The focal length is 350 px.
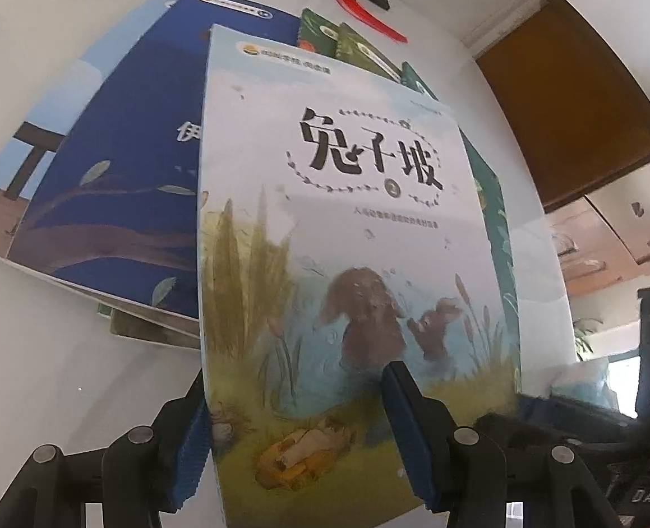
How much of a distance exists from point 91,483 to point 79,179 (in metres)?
0.109

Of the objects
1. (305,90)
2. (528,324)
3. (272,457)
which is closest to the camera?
(272,457)

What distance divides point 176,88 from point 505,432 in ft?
0.725

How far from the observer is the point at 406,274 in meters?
0.146

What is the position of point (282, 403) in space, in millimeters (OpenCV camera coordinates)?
(-13, 44, 102)

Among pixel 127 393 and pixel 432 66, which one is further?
pixel 432 66

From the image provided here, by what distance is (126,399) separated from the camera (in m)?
0.106

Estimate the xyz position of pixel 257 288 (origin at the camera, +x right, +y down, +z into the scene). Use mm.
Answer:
(-22, 8, 109)

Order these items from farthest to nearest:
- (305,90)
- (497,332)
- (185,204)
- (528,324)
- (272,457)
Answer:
(528,324)
(497,332)
(305,90)
(185,204)
(272,457)

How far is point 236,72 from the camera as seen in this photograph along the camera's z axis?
13.2cm

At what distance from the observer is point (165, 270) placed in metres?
0.115

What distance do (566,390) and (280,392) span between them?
32.5cm

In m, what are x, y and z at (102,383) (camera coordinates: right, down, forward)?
(-0.082, 0.044, 0.103)

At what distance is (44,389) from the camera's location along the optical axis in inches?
3.52

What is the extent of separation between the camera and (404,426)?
90mm

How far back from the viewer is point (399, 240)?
0.491 feet

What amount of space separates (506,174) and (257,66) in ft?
1.134

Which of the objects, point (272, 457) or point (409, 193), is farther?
point (409, 193)

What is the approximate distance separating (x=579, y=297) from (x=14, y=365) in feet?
5.871

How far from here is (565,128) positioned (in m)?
0.402

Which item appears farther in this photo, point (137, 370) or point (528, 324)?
point (528, 324)

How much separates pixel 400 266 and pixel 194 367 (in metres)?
0.095

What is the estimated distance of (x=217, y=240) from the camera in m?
0.107
